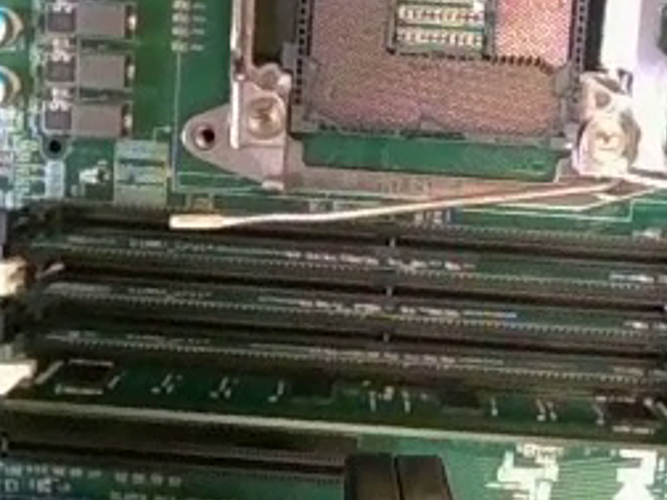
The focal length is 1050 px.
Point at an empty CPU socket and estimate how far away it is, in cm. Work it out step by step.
Location: (435, 11)
Edges: (300, 3), (582, 23)
Size in pixels = sqrt((582 - 300)^2 + (23 - 3)^2) = 283 px
Actual size: about 5.8 cm
Depth = focal length * actual size / size in pixels = 1050 * 5.8 / 283 = 21.5 cm
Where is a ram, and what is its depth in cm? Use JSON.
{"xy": [342, 395], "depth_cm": 21.4}
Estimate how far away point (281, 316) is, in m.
0.22
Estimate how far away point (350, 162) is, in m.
0.22
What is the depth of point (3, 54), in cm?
21.9
